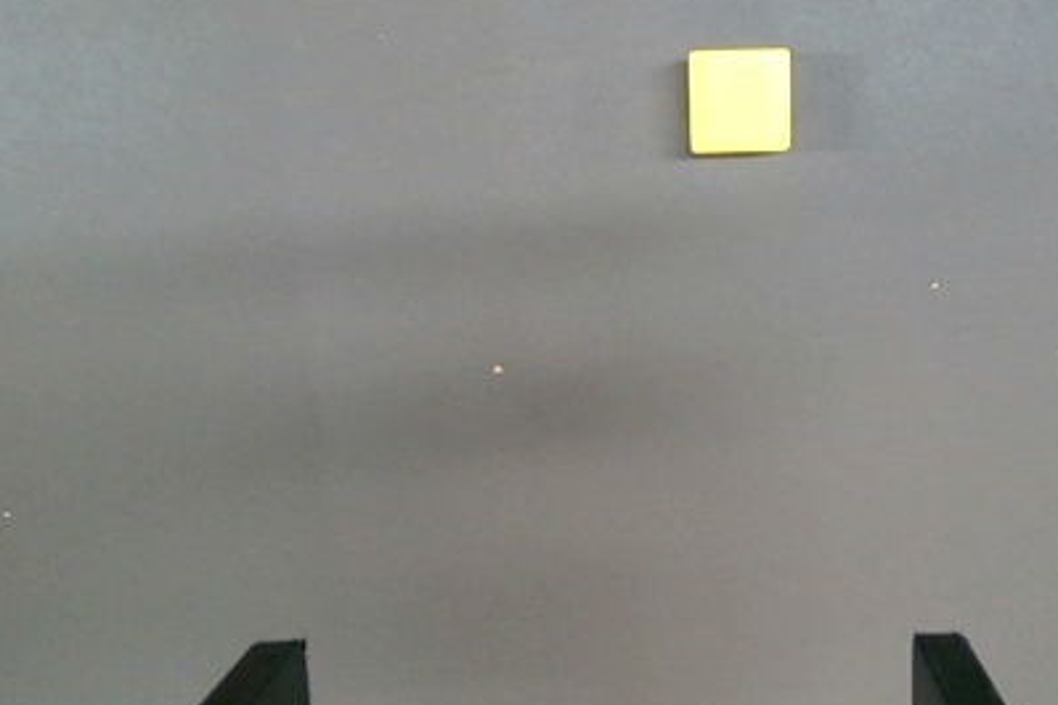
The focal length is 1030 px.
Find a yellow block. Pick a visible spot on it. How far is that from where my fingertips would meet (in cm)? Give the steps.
Where the fingertips would meet: at (612, 655), depth ~ 16.4 cm
Yellow block: at (741, 86), depth ~ 49.8 cm
Ahead = object depth - fingertip depth = 49.8 - 16.4 = 33.4 cm
Right of the fingertips ~ 4.0 cm
Down from the fingertips ~ -15.5 cm
Straight-line distance = sqrt(ahead**2 + right**2 + down**2) = sqrt(33.4**2 + 4.0**2 + (-15.5)**2) = 37.0 cm
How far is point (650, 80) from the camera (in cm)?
54.9
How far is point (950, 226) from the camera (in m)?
0.55
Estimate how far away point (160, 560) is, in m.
0.61
